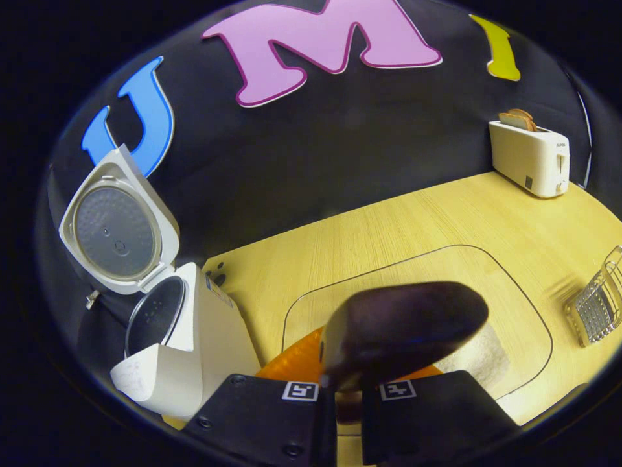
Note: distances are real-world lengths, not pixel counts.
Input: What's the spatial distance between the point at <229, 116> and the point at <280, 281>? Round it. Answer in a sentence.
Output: As the crow flies, the point at <229, 116> to the point at <280, 281> is 14 inches.
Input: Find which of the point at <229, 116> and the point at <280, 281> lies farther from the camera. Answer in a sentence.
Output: Ranking the point at <229, 116> and the point at <280, 281> by depth, the farther comes out as the point at <280, 281>.
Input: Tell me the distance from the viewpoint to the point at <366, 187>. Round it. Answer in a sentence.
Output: From the viewpoint of this photo, the point at <366, 187> is 18 inches away.
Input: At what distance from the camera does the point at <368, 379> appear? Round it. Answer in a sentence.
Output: The depth of the point at <368, 379> is 2 inches.
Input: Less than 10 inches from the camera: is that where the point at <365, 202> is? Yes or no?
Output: no
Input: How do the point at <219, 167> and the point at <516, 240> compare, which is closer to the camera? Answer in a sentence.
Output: For the point at <219, 167> versus the point at <516, 240>, closer to the camera is the point at <516, 240>.
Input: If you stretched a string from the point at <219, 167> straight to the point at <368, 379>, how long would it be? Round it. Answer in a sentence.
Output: Measured point to point, the point at <219, 167> and the point at <368, 379> are 16 inches apart.
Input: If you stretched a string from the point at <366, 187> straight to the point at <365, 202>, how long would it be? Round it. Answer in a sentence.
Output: The point at <365, 202> lies at a distance from the point at <366, 187> of about 2 inches.
